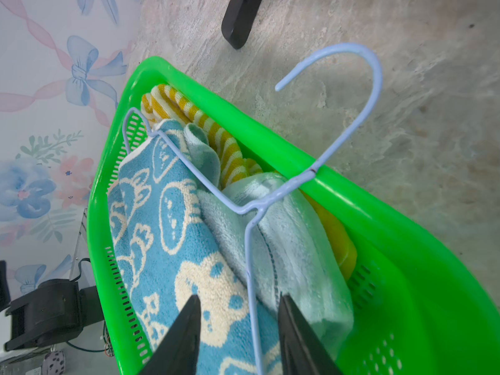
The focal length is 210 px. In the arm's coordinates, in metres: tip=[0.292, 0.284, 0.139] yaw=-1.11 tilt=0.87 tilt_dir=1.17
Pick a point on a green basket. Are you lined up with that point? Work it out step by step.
Green basket: at (431, 324)
Going straight down, the gripper lands at: (268, 296)
Error right in the image: about 0.066 m
Error up in the image: about -0.004 m
Image right, in the arm's axes = (cos(yaw), sin(yaw)) = (cos(-1.11), sin(-1.11)) = (0.445, -0.896)
Image up, in the arm's axes = (-sin(yaw), cos(yaw)) = (0.896, 0.445)
Move = error right * image right + error up * image up = 0.066 * (0.445, -0.896) + (-0.004) * (0.896, 0.445) = (0.026, -0.061) m
Target = tip + move = (0.292, 0.284) + (0.026, -0.061) = (0.318, 0.223) m
Distance to move = sqrt(0.026^2 + (-0.061)^2) = 0.066 m
Lined up (within 0.02 m)? 0.066 >= 0.02, so no
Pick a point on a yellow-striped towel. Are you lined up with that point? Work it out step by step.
Yellow-striped towel: at (164, 103)
Going straight down, the gripper lands at: (268, 296)
Error right in the image: about -0.136 m
Error up in the image: about 0.153 m
Image right, in the arm's axes = (cos(yaw), sin(yaw)) = (cos(-1.11), sin(-1.11)) = (0.445, -0.896)
Image up, in the arm's axes = (-sin(yaw), cos(yaw)) = (0.896, 0.445)
Move = error right * image right + error up * image up = -0.136 * (0.445, -0.896) + 0.153 * (0.896, 0.445) = (0.077, 0.190) m
Target = tip + move = (0.292, 0.284) + (0.077, 0.190) = (0.369, 0.474) m
Distance to move = sqrt(0.077^2 + 0.190^2) = 0.205 m
Lined up (within 0.02 m)? 0.205 >= 0.02, so no
